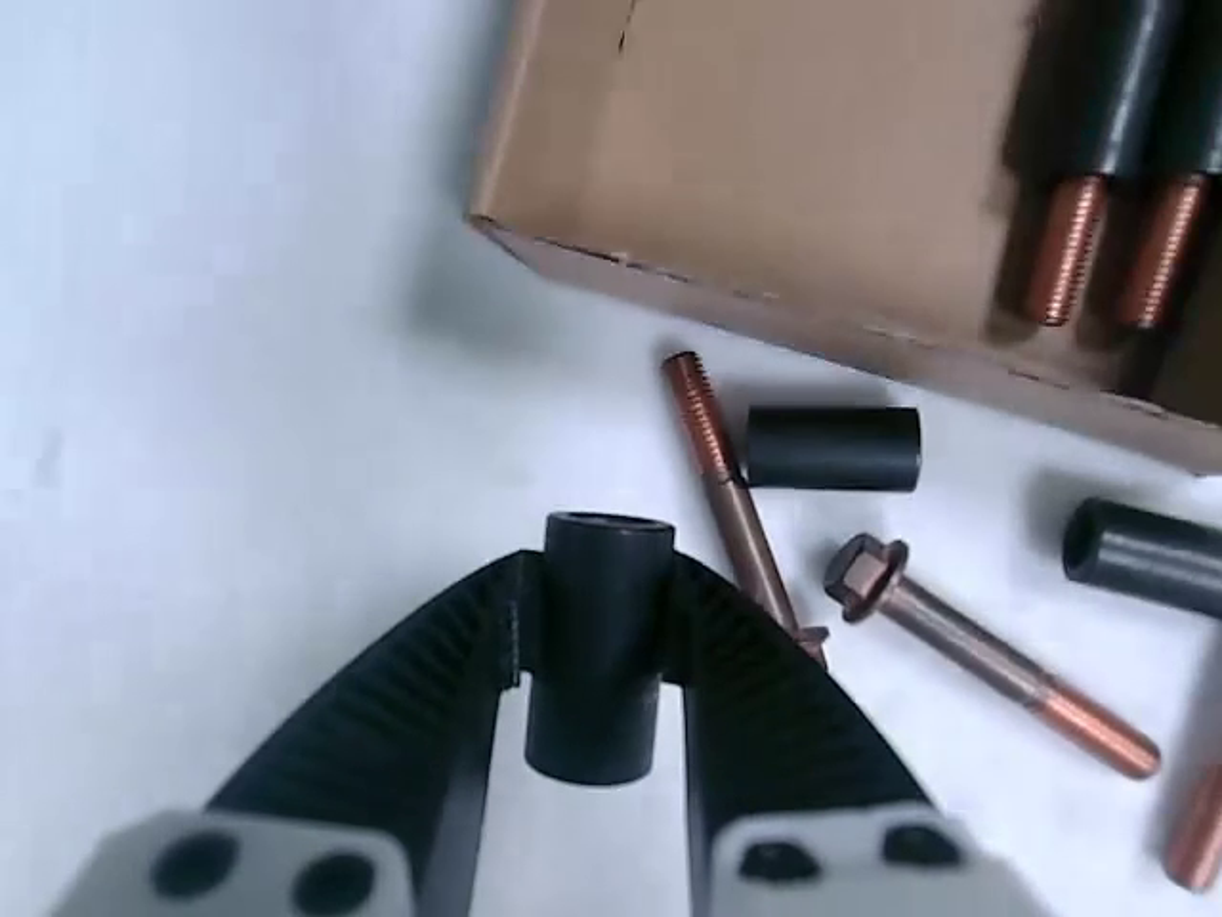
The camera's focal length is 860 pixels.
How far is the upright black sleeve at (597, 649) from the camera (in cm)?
13.0
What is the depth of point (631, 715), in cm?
13.1
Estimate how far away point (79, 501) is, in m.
0.21
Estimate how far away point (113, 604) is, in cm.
21.4
